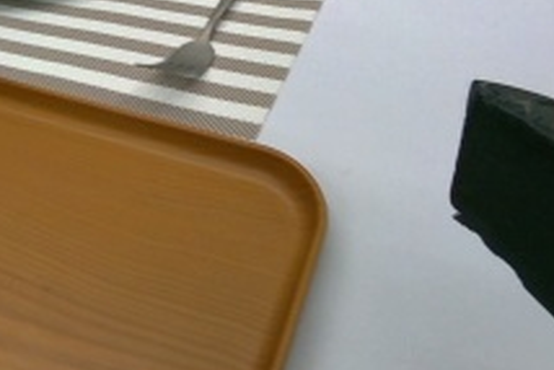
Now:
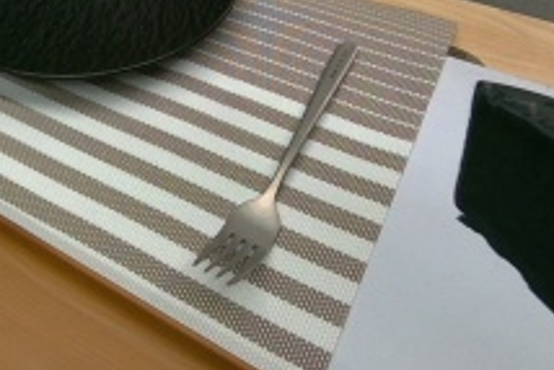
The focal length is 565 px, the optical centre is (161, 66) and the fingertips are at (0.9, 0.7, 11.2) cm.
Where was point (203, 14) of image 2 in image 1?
out of view
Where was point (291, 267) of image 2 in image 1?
[225, 79]
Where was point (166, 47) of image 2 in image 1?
out of view
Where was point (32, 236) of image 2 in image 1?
[8, 82]
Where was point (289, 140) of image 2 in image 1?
[218, 3]
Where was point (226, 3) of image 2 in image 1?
out of view
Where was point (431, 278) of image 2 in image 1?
[344, 71]
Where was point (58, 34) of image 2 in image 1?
out of view
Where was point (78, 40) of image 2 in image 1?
out of view
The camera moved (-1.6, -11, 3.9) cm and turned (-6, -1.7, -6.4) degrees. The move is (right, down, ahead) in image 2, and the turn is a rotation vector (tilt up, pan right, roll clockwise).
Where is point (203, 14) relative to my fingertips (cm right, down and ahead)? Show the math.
Same point in image 1: out of view, so can't triangulate
Depth by eye ≈ 36.1 cm
Right of the camera = (x − centre x) × depth ÷ focal length = (203 − 161) × 36.1 ÷ 565 = 2.7 cm
Down from the camera = (y − centre y) × depth ÷ focal length = (14 − 66) × 36.1 ÷ 565 = -3.3 cm
Offset = (right, down, depth) − fingertips = (2.7, -3.3, 36.1) − (0.9, 0.7, 11.2) = (1.8, -4.0, 24.9) cm
Between the fingers? no
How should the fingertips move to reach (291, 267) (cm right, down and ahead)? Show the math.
Same point in image 1: (225, 79)
Lens distortion: small
Corrected for the turn = (225, 79) rotated by (6, 1.7, 6.4) degrees = (244, 28)
Shift in y = 28 − 267 = -239 px
Pixels from centre = 28 − 66 = -38 px
Depth = (focal length × move down − pixels from centre × move ahead) ÷ shift = (565 × (-11) − (-38) × 3.9) ÷ (-239) = (-6215 − (-148.2)) ÷ (-239) = -6066.8 ÷ (-239) = 25.4 cm
Right of the camera = (x − centre x) × depth ÷ focal length = (291 − 161) × 25.4 ÷ 565 = 5.8 cm
Down from the camera = (y − centre y) × depth ÷ focal length = (267 − 66) × 25.4 ÷ 565 = 9.0 cm
Offset = (right, down, depth) − fingertips = (5.8, 9.0, 25.4) − (0.9, 0.7, 11.2) = (4.9, 8.3, 14.2) cm
Between the fingers? no
